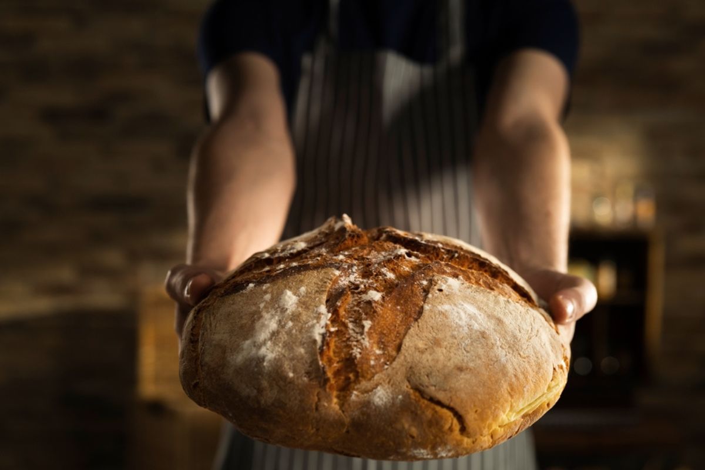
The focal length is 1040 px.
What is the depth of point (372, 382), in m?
0.736
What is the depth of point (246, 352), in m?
0.750
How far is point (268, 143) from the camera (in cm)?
110.5
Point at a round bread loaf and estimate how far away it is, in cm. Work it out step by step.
Pixel: (375, 345)
Edge pixels: (183, 336), (567, 353)
Size in pixels = √((567 - 183)² + (353 - 336)²) = 384 px
Physical size ≈ 28.0 cm
Distance = focal length · physical size / size in pixels = 1040 · 28.0 / 384 = 75.8 cm
